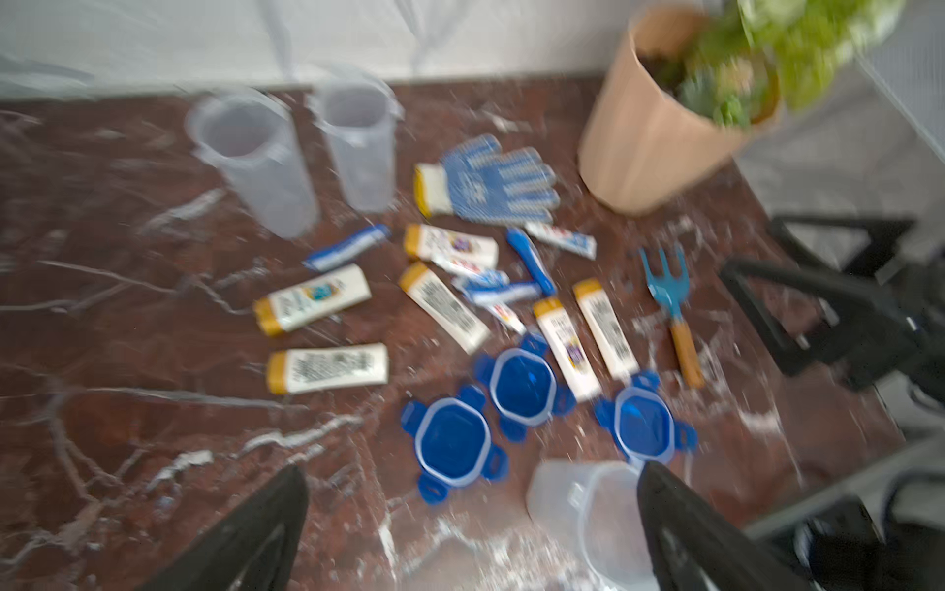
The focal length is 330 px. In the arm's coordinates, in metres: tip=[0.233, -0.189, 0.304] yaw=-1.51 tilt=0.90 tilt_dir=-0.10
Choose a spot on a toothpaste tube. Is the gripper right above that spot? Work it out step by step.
Toothpaste tube: at (336, 255)
Where the gripper would land: (418, 457)
Offset right in the image ≈ -0.114 m
Offset up in the image ≈ 0.216 m
Image right, in the arm's axes = (cos(yaw), sin(yaw)) = (cos(-1.51), sin(-1.51)) = (0.061, -0.998)
Image up, in the arm's axes = (-sin(yaw), cos(yaw)) = (0.998, 0.061)
Move = offset right × image right + offset up × image up = -0.114 × (0.061, -0.998) + 0.216 × (0.998, 0.061) = (0.209, 0.127) m
Target = tip + move = (0.233, -0.189) + (0.209, 0.127) = (0.442, -0.062) m
Distance to move = √(0.209² + 0.127²) = 0.245 m
Lined up (within 0.02 m)? 0.245 ≥ 0.02, so no
